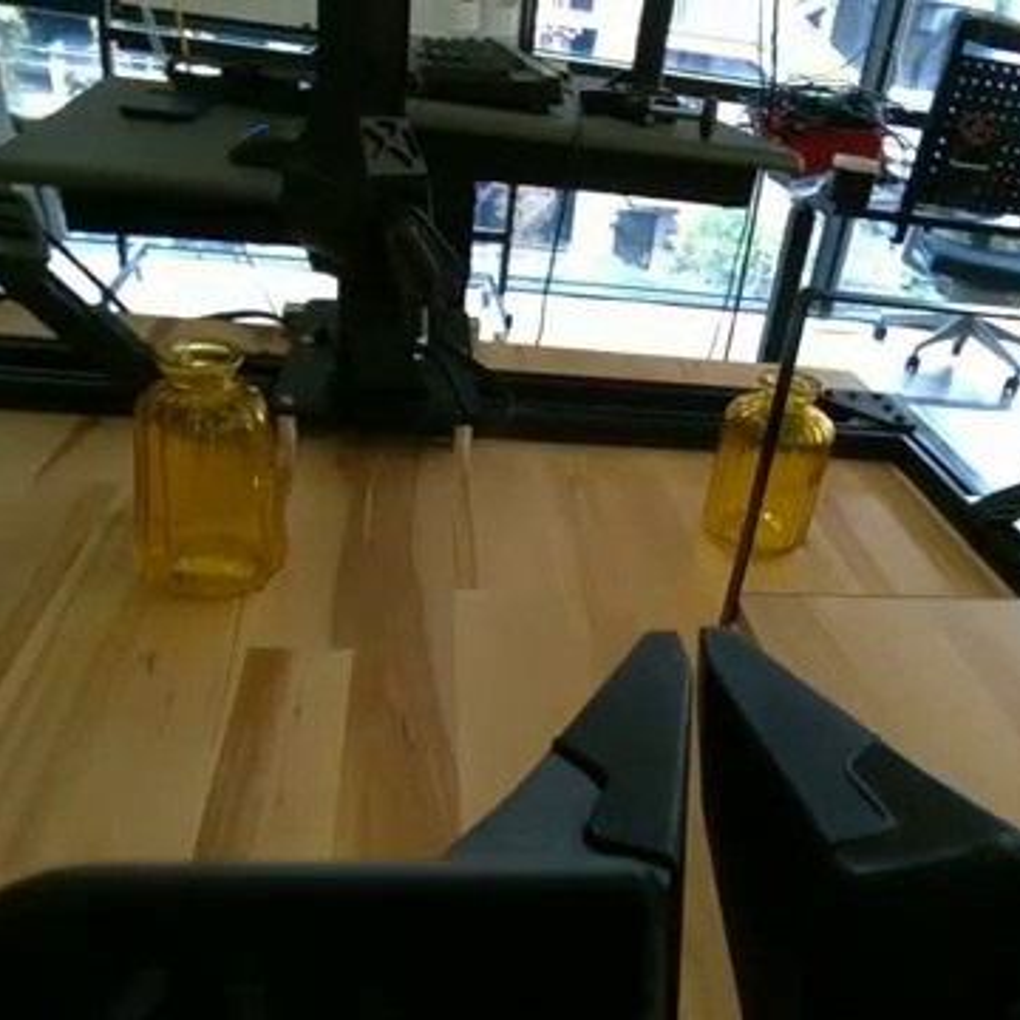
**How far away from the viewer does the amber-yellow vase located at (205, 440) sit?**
approximately 39.1 cm

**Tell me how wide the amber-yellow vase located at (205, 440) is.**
approximately 5.9 cm

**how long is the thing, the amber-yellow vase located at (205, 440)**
approximately 11.3 cm

